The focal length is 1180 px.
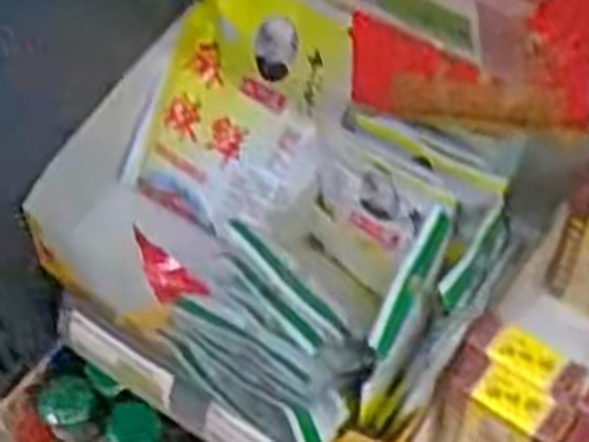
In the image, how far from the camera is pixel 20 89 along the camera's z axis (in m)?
0.676

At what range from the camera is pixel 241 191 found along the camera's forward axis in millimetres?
724

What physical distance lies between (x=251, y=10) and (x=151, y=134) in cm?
10.5

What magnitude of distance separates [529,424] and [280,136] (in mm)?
236

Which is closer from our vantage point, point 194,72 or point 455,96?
point 455,96

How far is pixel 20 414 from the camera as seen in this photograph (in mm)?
822

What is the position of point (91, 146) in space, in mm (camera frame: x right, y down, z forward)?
(-129, -47, 748)

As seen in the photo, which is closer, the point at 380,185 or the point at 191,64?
the point at 380,185

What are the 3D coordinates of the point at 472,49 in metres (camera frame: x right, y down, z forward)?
(0.063, -0.061, 0.417)

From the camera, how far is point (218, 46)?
0.712 metres

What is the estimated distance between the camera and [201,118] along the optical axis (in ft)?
2.394

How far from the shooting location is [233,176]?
0.725m

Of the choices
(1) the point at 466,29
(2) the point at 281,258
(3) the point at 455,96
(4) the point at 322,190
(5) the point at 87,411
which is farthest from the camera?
(5) the point at 87,411

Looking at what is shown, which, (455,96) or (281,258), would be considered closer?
(455,96)

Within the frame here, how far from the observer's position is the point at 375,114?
0.624 m

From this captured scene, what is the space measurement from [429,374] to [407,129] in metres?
0.128

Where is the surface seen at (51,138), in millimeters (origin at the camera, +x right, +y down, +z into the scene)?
(-144, -49, 697)

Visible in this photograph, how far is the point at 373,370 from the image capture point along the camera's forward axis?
0.609 meters

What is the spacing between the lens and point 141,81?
71.4cm

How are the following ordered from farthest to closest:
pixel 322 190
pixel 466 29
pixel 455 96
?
pixel 322 190
pixel 455 96
pixel 466 29

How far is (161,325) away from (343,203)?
137mm

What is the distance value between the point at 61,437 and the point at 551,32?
0.482 m

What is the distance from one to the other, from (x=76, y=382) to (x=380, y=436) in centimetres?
25.1
